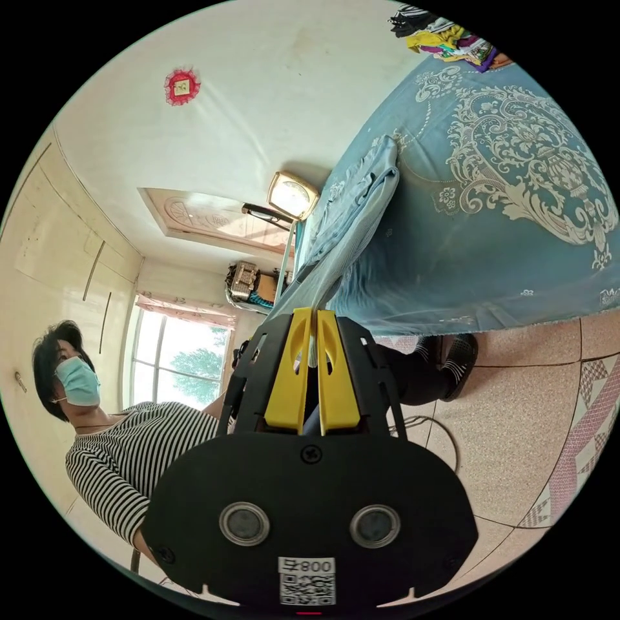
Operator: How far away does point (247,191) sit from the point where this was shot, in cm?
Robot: Close to 124.6 centimeters.
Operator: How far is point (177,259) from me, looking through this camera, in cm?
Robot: I'd say 268.0 centimeters.
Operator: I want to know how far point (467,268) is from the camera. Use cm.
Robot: Somewhere near 20.7 centimeters.
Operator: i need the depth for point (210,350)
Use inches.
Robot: Maybe 123.7 inches.
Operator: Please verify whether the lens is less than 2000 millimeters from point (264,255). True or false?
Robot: False
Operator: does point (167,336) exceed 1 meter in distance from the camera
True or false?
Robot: True
